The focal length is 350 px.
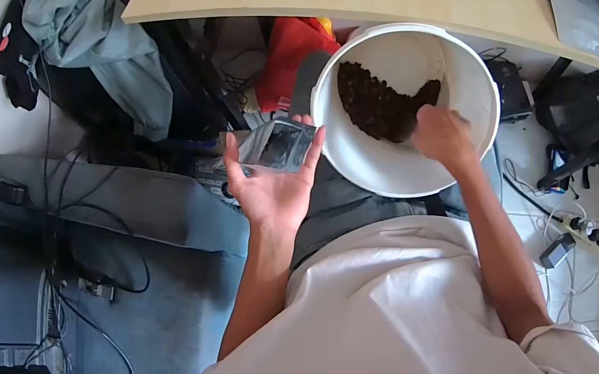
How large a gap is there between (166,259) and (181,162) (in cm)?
38.3

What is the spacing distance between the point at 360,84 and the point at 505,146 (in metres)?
0.71

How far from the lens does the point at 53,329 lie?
536mm

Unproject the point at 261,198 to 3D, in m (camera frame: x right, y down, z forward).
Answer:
(-0.042, 0.013, 0.385)

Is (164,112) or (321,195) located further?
(164,112)

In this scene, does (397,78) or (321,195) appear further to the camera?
(397,78)

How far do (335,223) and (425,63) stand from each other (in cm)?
35.8

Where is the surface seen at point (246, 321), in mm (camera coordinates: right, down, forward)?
(-65, 161, 395)

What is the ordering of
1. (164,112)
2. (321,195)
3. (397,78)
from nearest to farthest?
(321,195) → (397,78) → (164,112)

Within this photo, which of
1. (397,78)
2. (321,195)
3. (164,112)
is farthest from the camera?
(164,112)

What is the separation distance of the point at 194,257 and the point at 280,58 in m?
0.63

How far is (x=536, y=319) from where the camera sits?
0.30 metres

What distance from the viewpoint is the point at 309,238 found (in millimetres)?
497

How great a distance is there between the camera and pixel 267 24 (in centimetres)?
98.2

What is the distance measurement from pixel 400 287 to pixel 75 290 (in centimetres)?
62.9

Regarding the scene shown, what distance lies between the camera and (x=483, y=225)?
0.36 meters

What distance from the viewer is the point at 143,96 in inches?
26.70

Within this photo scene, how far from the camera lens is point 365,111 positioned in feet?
1.97

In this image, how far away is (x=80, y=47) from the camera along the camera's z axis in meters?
0.51

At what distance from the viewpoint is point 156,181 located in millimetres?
535

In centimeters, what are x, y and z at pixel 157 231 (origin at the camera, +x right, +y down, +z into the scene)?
(-23.3, 7.3, 53.9)

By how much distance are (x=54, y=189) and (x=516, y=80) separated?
1.36m
